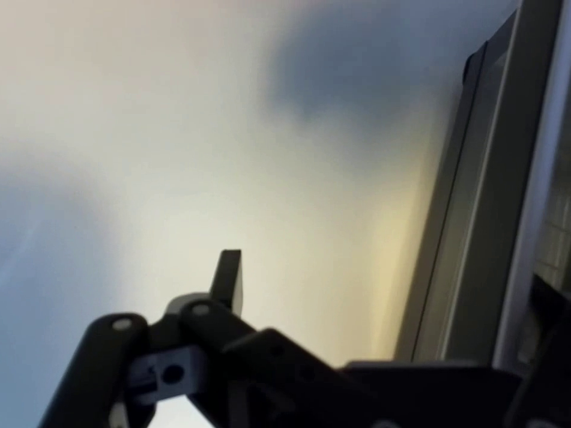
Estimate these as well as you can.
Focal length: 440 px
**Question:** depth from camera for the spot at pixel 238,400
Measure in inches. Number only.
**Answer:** 3.8

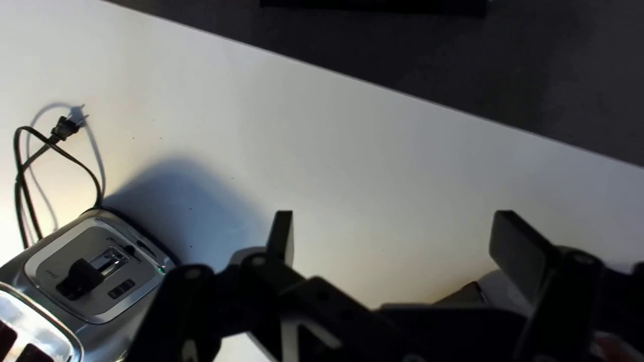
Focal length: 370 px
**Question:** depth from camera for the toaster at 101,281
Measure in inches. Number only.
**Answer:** 18.1

